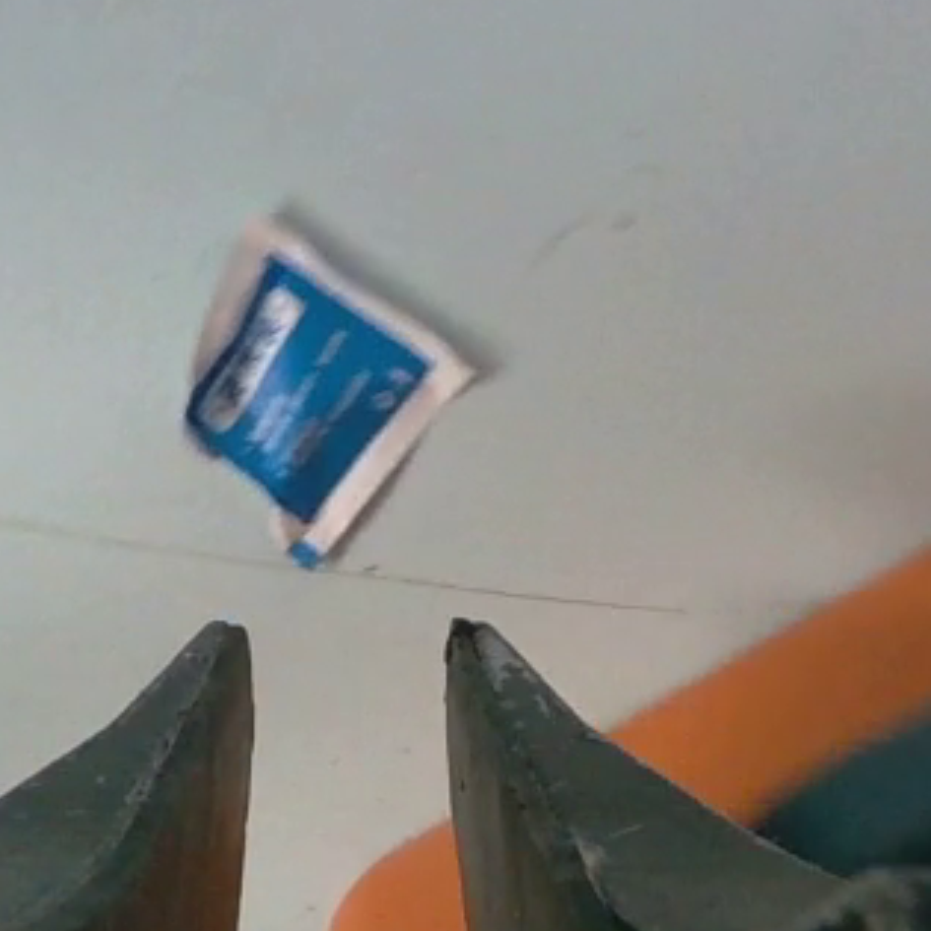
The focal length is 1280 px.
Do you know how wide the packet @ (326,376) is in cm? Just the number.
4.4
